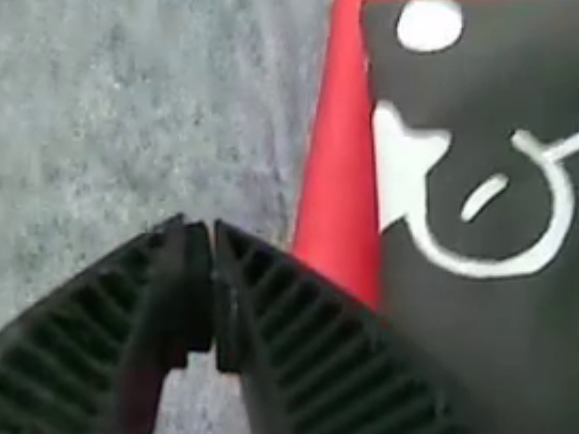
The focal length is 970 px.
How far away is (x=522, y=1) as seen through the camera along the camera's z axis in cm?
16.2

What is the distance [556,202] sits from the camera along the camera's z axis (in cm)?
15.8

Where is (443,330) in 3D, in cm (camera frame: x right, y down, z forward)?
(2.5, 1.8, 16.1)

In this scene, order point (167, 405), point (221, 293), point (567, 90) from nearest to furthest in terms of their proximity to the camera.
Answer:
point (221, 293)
point (567, 90)
point (167, 405)

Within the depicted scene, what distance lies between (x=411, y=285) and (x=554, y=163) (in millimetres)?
31

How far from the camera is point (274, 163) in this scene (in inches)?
7.79

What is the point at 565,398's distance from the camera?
0.154 meters

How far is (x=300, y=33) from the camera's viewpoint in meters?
0.198

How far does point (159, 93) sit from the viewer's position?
199mm

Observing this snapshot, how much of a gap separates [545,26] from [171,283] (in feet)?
0.263

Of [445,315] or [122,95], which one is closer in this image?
[445,315]

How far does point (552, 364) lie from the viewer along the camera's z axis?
15.6 centimetres

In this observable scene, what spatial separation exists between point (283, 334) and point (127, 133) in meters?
0.099

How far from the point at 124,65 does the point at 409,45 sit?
64 mm

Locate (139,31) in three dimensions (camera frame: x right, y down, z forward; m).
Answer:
(-0.031, -0.039, 0.199)

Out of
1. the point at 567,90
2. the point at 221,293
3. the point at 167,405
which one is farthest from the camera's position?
the point at 167,405

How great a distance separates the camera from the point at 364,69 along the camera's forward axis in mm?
178

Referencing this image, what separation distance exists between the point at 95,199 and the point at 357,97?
5.9 centimetres

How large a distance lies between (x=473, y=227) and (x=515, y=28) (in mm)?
34

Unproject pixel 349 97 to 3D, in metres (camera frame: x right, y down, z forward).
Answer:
(0.011, -0.022, 0.179)

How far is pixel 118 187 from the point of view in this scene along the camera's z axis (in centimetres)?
19.9

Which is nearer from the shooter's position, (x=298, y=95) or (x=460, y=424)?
(x=460, y=424)

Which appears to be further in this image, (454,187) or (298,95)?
(298,95)
